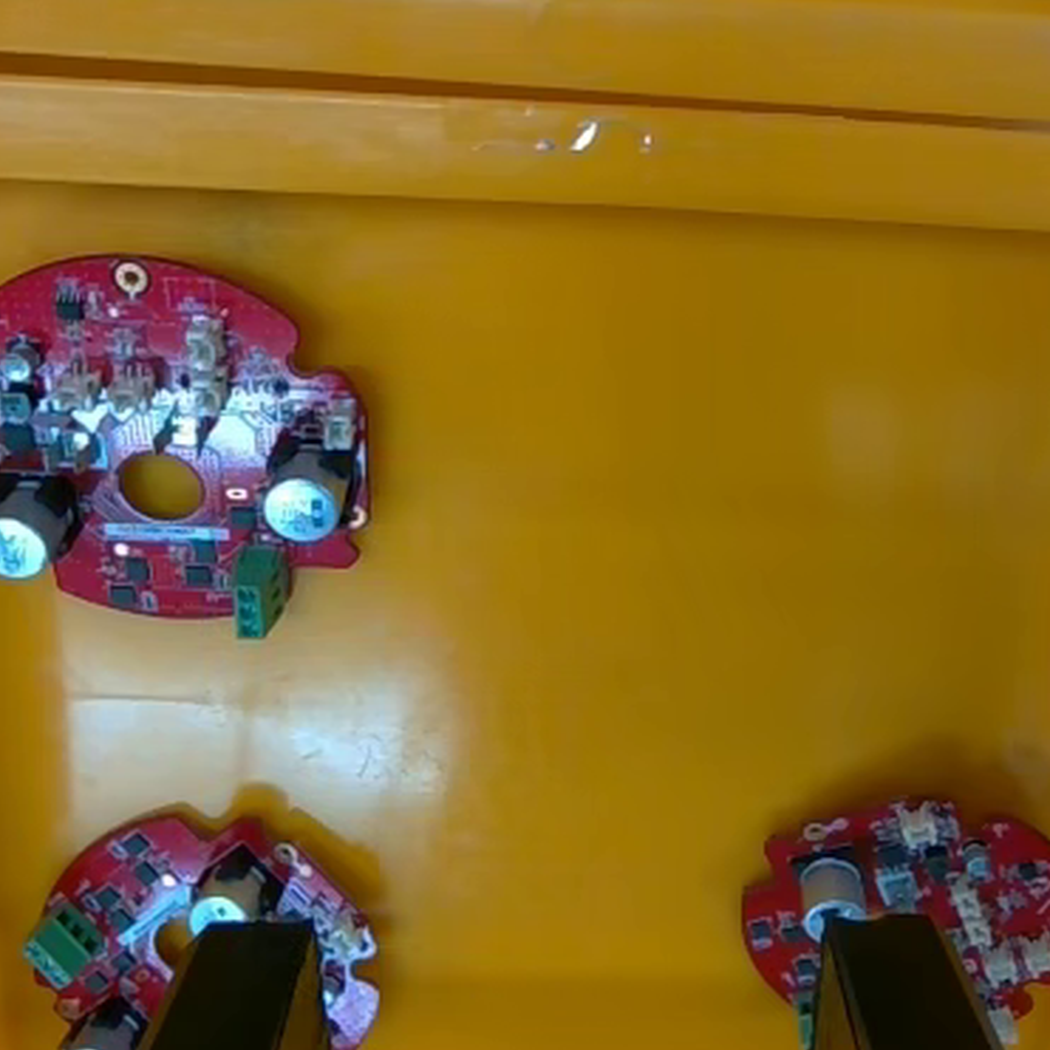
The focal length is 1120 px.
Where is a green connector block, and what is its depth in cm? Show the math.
Pixel: (258, 578)
Opposite edges: (260, 547), (260, 638)
Span in the image = 638 - 547 = 91 px
Actual span ≈ 2.0 cm
Distance = focal length * actual span / span in the image = 1120 * 2.0 / 91 = 24.6 cm
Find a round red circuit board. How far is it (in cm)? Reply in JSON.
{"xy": [111, 912], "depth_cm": 29.1}
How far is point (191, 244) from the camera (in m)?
0.23
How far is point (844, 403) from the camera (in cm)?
25.1
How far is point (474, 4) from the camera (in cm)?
15.7
